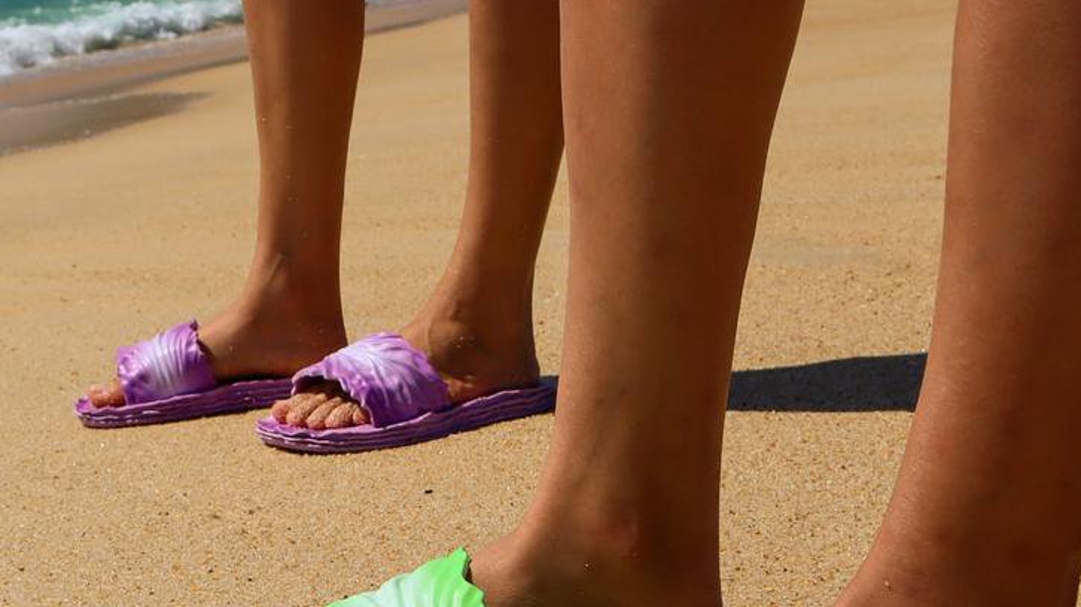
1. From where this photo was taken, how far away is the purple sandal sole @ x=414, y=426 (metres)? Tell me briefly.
Roughly 1.73 m.
